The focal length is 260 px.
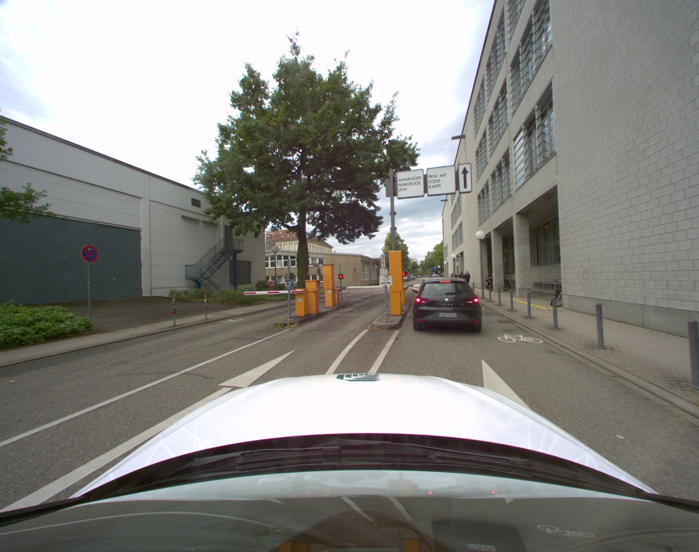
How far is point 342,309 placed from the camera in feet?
40.9

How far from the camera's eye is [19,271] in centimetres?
1155

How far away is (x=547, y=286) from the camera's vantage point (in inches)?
744

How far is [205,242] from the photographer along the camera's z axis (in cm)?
2126

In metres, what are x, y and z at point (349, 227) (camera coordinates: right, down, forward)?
(-0.50, -4.58, 25.52)

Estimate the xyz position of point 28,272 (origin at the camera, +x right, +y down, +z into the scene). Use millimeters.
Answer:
(-14762, -73, 11853)

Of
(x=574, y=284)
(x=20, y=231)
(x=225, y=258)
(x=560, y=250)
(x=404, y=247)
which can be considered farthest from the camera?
(x=404, y=247)

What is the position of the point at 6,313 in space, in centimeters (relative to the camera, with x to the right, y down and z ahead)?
(-1072, 119, 806)

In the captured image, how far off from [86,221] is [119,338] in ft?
35.1

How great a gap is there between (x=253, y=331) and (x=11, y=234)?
12.7 metres

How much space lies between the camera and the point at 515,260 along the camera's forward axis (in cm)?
1512

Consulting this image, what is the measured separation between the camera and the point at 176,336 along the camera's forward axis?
7689mm

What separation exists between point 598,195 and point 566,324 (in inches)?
157

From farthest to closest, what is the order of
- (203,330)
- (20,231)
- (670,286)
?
1. (20,231)
2. (203,330)
3. (670,286)

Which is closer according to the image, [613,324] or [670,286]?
[670,286]

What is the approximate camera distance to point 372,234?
85.9 feet

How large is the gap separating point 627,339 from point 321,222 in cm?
2334

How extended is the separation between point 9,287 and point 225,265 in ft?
40.5

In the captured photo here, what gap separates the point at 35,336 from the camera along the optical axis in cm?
706

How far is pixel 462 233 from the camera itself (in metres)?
37.6

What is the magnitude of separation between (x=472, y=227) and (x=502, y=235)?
6.16 metres

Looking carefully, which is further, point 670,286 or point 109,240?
point 109,240

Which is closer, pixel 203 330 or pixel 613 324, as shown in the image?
pixel 613 324
